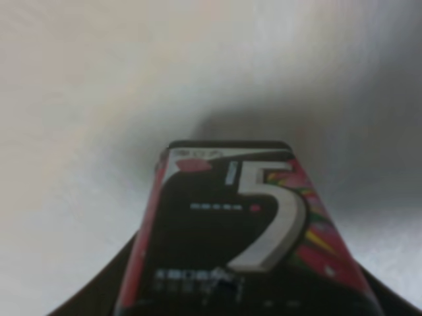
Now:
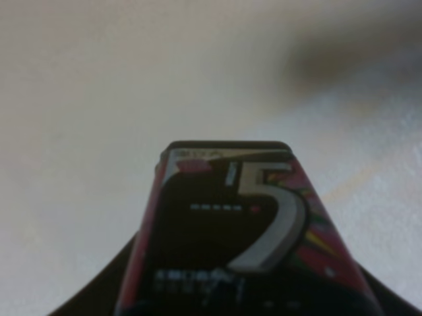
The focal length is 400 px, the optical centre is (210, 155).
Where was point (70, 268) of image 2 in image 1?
out of view
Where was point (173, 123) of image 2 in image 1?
out of view
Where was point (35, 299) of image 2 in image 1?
out of view
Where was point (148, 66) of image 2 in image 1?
out of view
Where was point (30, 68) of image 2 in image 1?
out of view
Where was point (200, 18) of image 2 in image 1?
out of view
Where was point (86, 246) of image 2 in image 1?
out of view
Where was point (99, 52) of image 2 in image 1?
out of view
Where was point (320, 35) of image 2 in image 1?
out of view
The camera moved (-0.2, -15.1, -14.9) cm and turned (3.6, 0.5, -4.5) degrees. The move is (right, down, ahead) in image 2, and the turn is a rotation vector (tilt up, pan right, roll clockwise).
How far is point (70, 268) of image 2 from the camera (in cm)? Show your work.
Match in image 1: out of view, so can't triangulate
Estimated depth ≈ 25.1 cm
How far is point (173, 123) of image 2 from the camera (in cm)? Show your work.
Match in image 1: out of view, so can't triangulate
Estimated depth ≈ 23.1 cm
